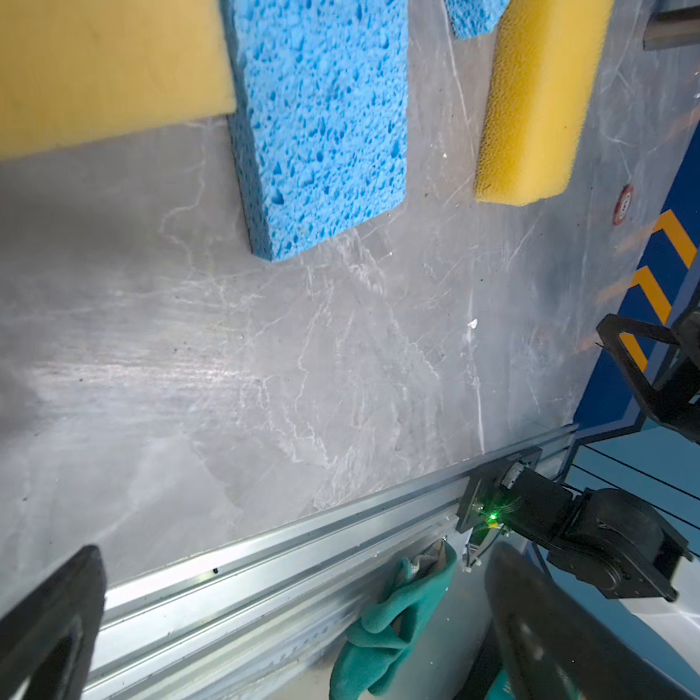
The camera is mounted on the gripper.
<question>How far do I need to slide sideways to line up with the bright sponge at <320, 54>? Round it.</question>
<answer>right 1 cm</answer>
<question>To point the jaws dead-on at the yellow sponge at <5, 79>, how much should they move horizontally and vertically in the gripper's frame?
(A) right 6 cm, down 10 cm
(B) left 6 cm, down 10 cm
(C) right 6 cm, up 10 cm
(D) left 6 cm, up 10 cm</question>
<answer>(D) left 6 cm, up 10 cm</answer>
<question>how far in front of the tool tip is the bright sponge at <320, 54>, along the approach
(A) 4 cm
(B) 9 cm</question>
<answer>(B) 9 cm</answer>
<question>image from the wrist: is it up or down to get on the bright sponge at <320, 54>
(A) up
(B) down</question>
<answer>(A) up</answer>
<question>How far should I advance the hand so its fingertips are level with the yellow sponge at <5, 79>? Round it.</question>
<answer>3 cm</answer>
